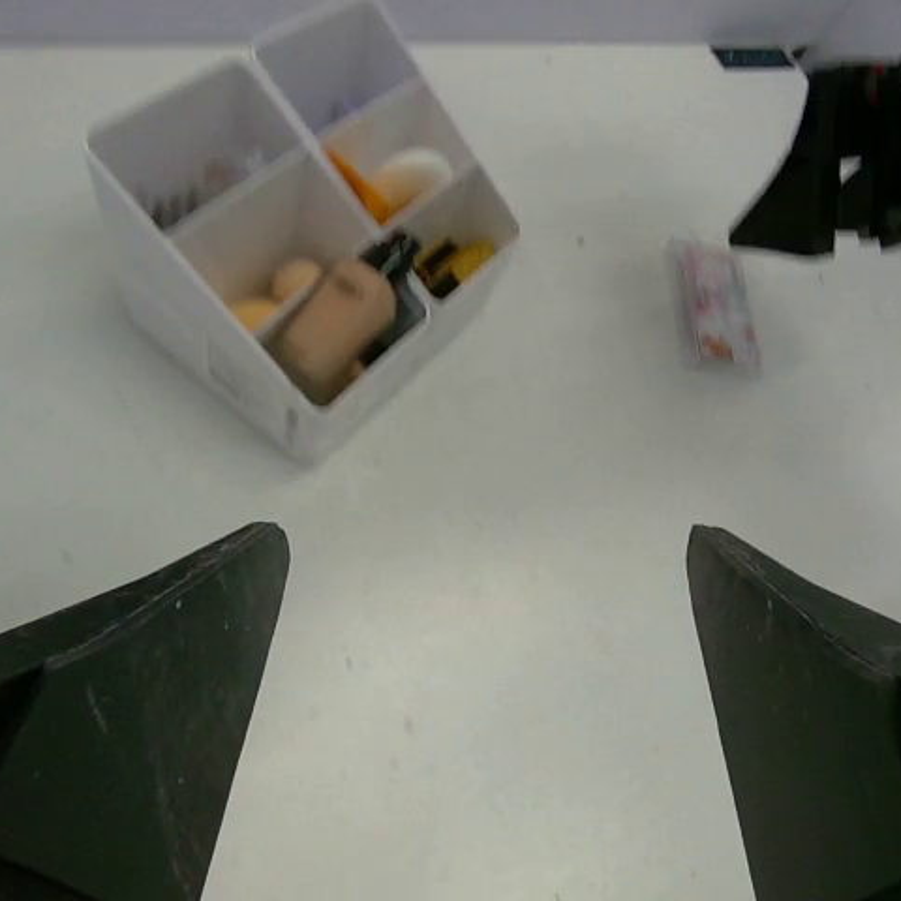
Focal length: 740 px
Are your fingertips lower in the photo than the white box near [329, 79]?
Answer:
yes
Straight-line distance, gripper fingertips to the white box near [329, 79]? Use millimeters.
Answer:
375mm
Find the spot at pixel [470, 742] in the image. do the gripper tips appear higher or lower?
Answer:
higher
